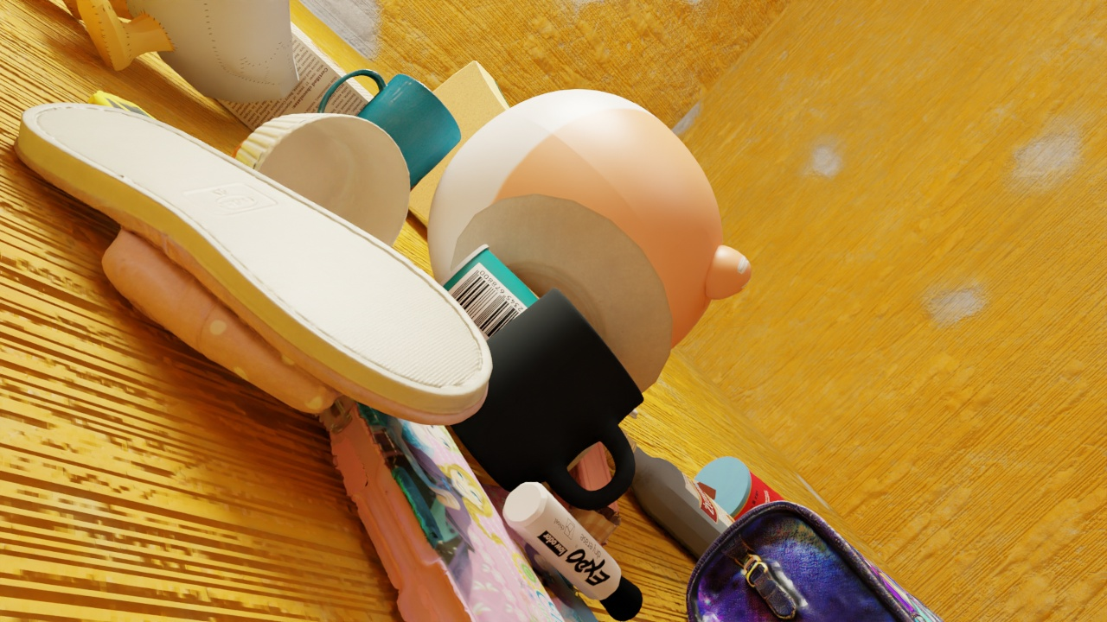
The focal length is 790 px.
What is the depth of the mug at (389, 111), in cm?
70.7
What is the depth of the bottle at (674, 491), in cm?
73.4
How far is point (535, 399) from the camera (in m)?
0.412
